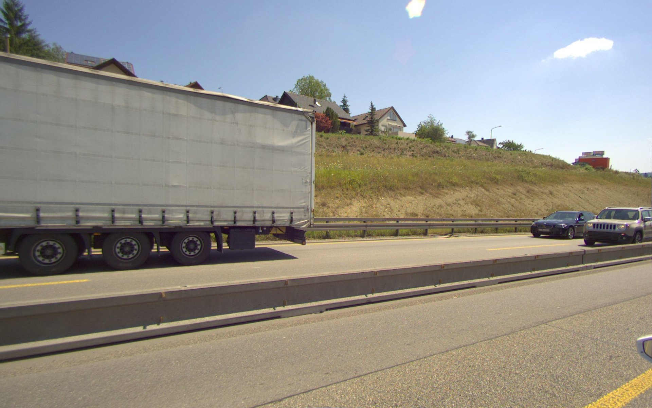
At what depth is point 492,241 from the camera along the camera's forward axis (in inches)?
556

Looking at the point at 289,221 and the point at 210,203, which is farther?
the point at 289,221

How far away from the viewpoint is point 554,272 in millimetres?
7695

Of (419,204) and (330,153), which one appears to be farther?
(419,204)

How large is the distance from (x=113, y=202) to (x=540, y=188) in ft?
138

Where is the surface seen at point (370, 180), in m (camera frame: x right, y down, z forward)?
(3.05, -1.80, 24.40)

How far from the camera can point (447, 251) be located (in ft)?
35.2

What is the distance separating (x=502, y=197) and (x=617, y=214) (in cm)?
1547

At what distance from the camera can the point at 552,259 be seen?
802cm

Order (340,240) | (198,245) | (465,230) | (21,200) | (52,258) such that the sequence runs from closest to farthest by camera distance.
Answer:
1. (21,200)
2. (52,258)
3. (198,245)
4. (340,240)
5. (465,230)

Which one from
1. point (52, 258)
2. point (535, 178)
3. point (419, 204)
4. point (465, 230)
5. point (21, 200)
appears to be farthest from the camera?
point (535, 178)

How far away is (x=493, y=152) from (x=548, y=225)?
43802 millimetres

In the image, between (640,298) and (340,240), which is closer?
(640,298)

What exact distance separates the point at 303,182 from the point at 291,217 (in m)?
0.98

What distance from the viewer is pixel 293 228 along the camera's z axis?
9.53m

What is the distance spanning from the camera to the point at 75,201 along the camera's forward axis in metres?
6.67

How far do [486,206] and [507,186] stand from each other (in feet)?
27.3

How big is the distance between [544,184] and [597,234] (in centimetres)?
2911

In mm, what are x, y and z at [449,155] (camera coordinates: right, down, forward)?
(17813, -7171, 49419)

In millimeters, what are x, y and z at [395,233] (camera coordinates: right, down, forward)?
(3211, 1244, 15960)

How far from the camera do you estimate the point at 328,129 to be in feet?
31.7

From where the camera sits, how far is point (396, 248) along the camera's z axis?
11.2m

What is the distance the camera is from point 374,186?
23.9 metres
